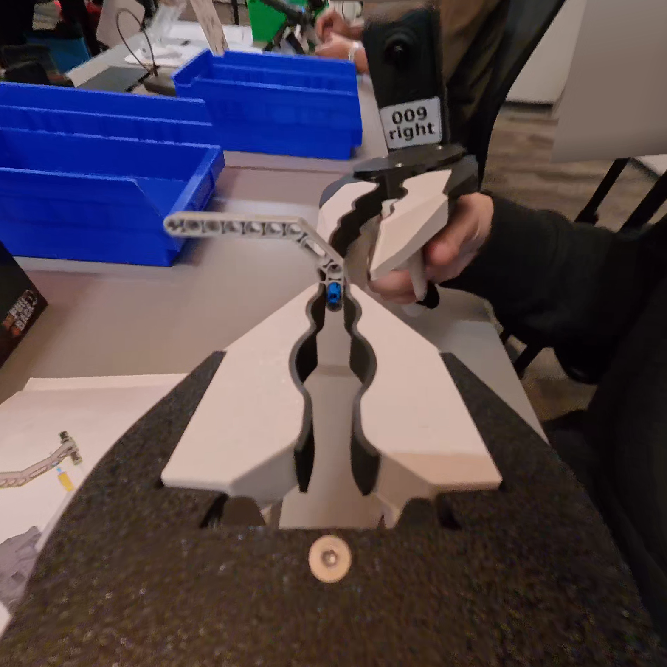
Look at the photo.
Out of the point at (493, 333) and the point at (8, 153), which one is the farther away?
point at (8, 153)
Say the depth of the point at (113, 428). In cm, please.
22.1
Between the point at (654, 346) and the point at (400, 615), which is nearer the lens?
point at (400, 615)
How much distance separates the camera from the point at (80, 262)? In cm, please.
35.9
